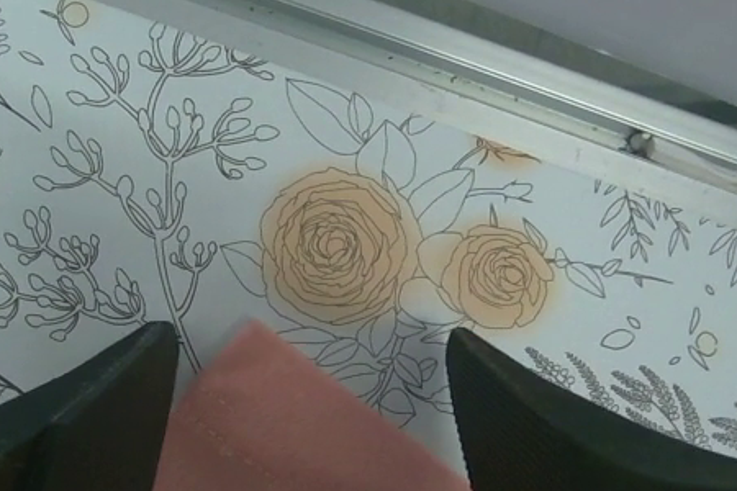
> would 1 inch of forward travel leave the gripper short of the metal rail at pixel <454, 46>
yes
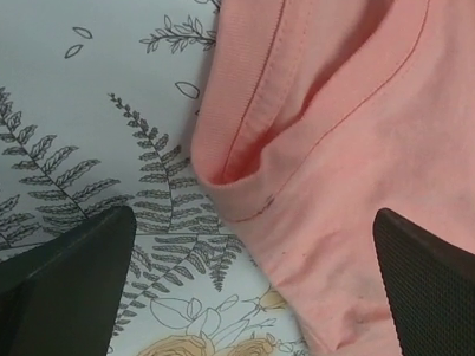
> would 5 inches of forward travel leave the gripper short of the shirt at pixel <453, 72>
no
